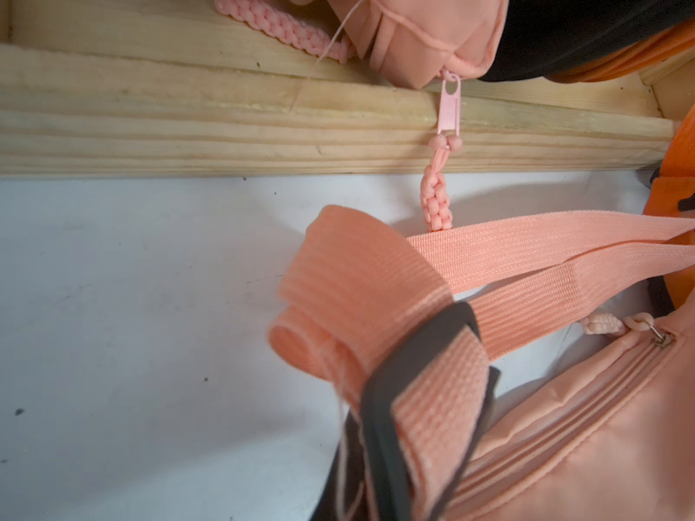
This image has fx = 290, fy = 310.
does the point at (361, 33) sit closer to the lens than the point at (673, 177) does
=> Yes.
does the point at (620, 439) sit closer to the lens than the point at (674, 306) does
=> Yes.
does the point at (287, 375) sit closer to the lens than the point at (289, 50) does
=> Yes.
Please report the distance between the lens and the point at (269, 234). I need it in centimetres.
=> 15.0
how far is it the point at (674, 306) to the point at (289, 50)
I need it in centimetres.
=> 32.6
